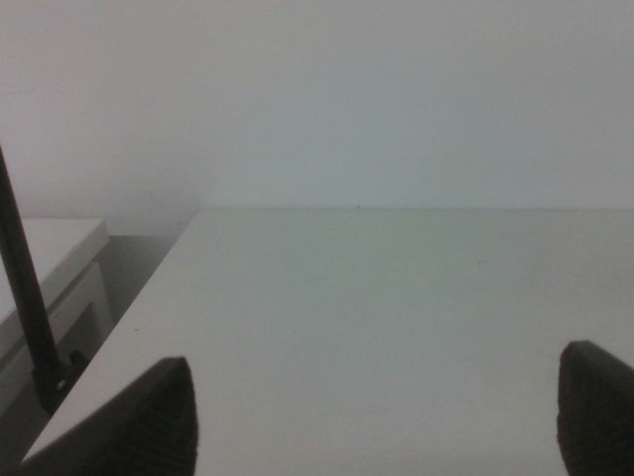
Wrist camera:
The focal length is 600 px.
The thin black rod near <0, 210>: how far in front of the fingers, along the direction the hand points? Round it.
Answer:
Around 29 cm forward.
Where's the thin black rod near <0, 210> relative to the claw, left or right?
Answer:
That's left.
